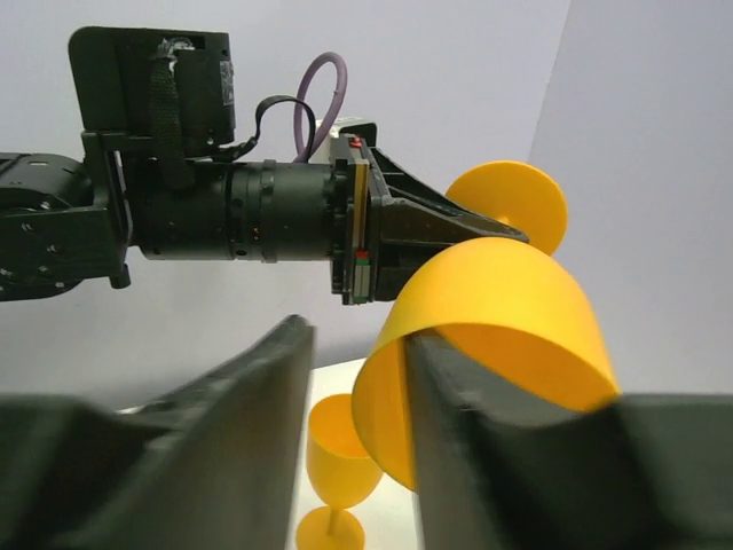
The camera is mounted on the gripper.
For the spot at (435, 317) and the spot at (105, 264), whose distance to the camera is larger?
The spot at (105, 264).
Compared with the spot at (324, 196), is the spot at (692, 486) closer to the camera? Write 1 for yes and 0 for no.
1
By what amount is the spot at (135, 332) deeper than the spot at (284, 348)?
49.1 cm.
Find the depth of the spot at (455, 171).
74.3 cm.
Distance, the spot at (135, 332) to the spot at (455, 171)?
54.0 cm.
